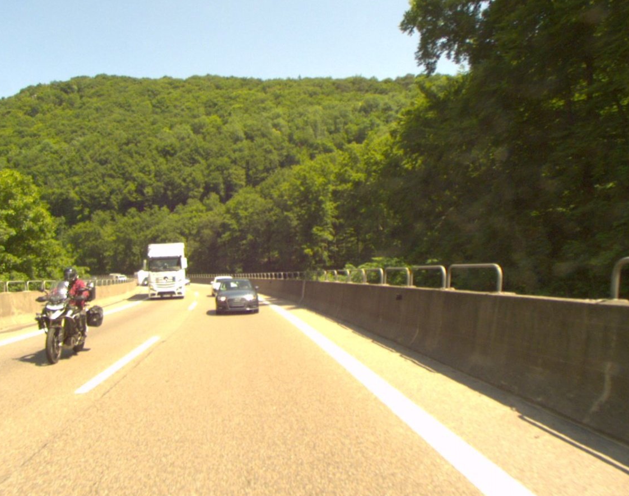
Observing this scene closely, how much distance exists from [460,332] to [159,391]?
4540mm

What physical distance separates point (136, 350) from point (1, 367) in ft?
9.13

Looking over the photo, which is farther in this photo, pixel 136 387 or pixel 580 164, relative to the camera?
pixel 580 164

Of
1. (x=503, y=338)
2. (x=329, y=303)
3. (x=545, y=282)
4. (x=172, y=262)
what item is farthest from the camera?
(x=172, y=262)

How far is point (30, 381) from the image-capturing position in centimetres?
777

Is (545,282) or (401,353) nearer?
(401,353)

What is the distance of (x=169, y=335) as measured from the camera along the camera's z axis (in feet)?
45.6

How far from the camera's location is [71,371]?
8.65 meters

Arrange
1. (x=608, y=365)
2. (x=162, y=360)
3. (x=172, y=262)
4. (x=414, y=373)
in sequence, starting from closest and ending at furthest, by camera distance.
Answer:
(x=608, y=365)
(x=414, y=373)
(x=162, y=360)
(x=172, y=262)

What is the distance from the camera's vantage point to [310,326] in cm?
1477

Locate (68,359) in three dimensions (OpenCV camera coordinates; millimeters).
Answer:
(-5114, 2304, 9807)

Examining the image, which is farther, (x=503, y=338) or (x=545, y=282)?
(x=545, y=282)

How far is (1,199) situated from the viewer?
29.5 m

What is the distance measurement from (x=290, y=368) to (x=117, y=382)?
287 cm

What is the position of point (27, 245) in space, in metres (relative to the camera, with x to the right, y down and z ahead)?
(-19.27, -0.19, 31.83)

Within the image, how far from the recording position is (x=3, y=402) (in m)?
6.35

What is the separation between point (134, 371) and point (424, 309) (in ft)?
17.5

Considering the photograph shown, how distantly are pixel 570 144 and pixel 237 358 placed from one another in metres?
19.2

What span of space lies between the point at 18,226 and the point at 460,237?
2949 centimetres

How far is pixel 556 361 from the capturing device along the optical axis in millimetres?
5597

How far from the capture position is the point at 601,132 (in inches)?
882

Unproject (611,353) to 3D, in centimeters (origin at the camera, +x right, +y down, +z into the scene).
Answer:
(256, 94, 482)

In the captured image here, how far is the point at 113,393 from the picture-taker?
6.86 meters
